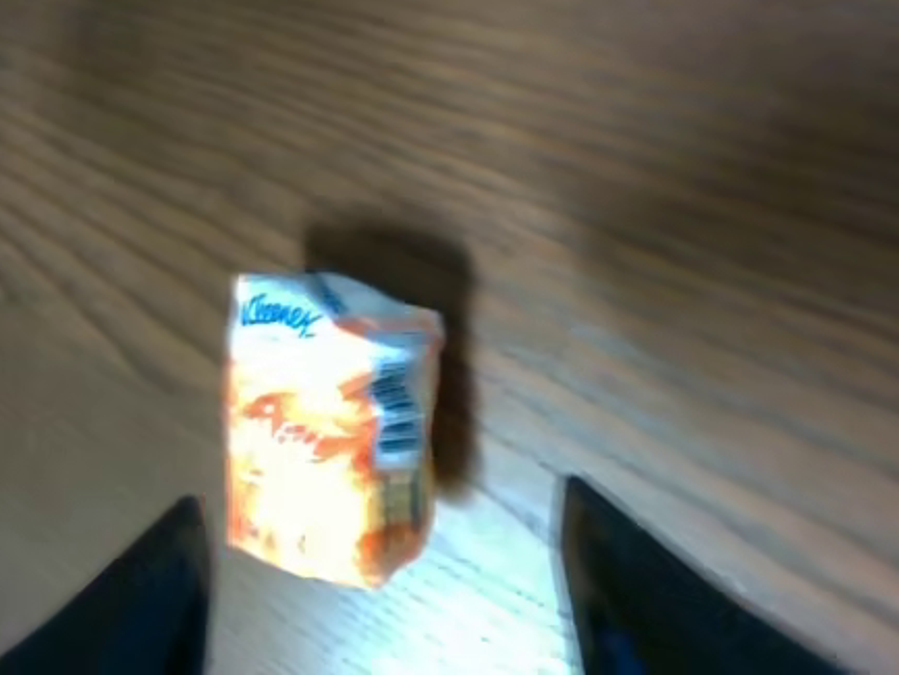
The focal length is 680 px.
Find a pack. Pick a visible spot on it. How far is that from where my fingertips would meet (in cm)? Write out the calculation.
Where the fingertips would meet: pixel (364, 545), depth ≈ 9.5 cm
Pack: pixel (327, 449), depth ≈ 15.5 cm
Forward = object depth - fingertip depth = 15.5 - 9.5 = 6.0 cm
Right of the fingertips ≈ -0.9 cm
Down from the fingertips ≈ 0.0 cm
Straight-line distance = √(forward² + right² + down²) = √(6.0² + (-0.9)² + 0.0²) = 6.1 cm
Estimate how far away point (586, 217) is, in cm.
16.8
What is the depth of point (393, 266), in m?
0.191
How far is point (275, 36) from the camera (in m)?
0.211
